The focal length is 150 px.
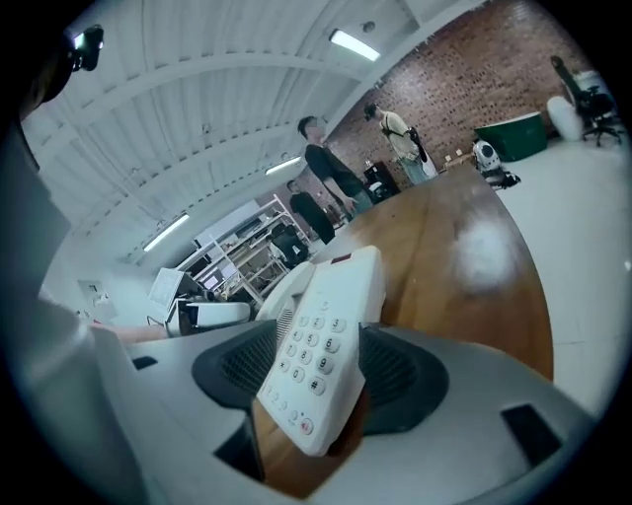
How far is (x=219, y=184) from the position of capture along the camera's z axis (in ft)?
9.252

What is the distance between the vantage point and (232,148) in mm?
1993

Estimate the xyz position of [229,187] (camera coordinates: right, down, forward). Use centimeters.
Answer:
(-216.7, -154.1, 318.7)

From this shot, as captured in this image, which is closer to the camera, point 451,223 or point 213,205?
point 451,223

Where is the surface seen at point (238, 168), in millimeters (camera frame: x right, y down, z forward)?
(-1721, -1790, 2765)

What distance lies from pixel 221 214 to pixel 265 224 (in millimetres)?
1181

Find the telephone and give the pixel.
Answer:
(326, 346)

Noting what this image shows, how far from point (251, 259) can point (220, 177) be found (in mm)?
1971

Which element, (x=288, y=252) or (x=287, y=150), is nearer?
(x=288, y=252)

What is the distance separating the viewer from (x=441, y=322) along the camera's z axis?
10.3 centimetres

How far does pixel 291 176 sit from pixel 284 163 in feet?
2.685

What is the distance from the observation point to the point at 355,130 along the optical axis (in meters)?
2.808

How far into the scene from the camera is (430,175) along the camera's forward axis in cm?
232.4

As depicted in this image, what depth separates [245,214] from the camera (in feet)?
13.722

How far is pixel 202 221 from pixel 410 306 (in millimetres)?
4163

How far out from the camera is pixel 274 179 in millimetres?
3911

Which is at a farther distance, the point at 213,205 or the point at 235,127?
the point at 213,205

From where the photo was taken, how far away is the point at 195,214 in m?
2.809
